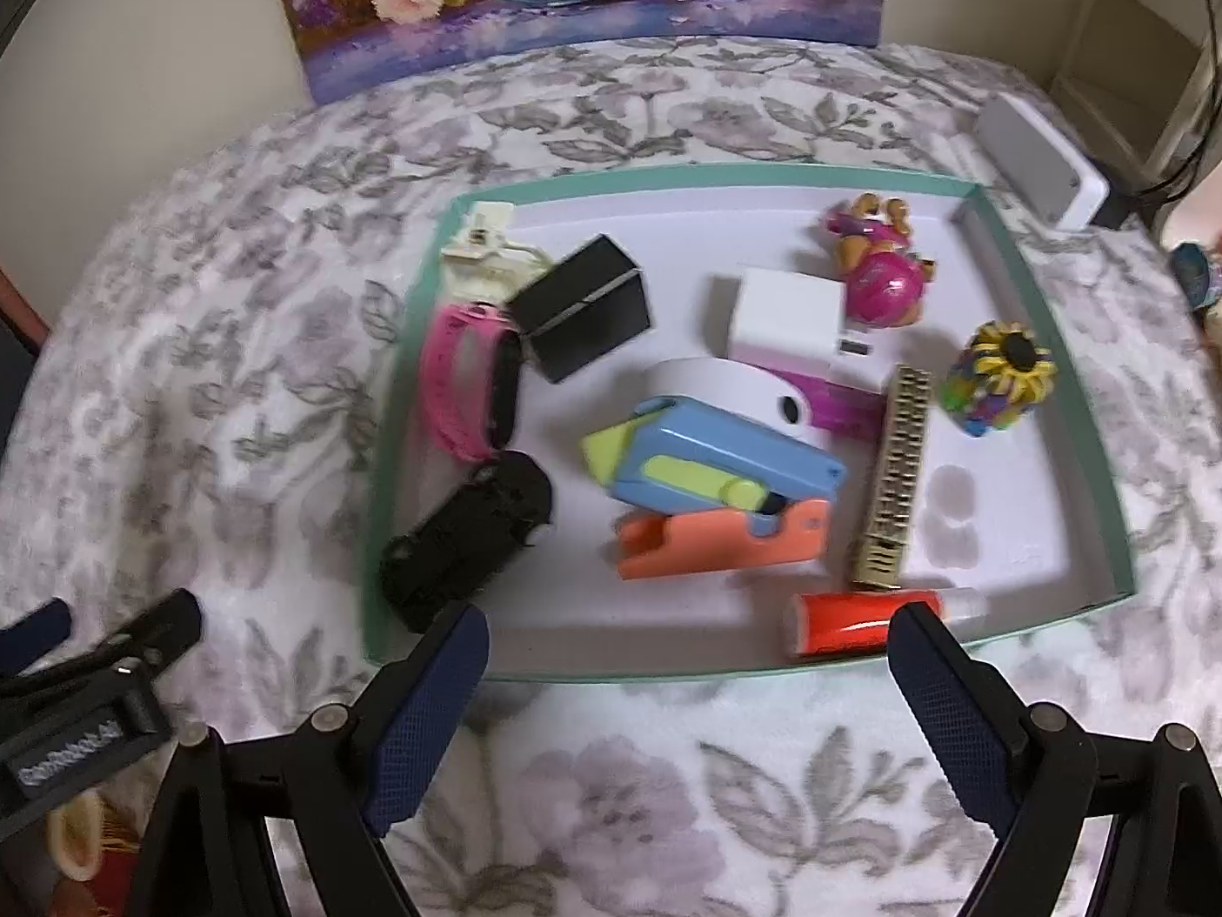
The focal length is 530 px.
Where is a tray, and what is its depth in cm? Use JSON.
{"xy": [1017, 516], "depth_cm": 19.3}
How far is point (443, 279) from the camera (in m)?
0.232
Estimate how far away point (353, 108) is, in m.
0.370
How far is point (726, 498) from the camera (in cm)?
16.4
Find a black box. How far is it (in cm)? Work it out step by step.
Pixel: (587, 304)
Endpoints: (527, 339), (640, 272)
Span in pixels = √((640 − 527)² + (339 − 272)²) = 131 px
Actual span ≈ 5.0 cm
Depth = focal length × actual span / span in pixels = 530 × 5.0 / 131 = 20.2 cm
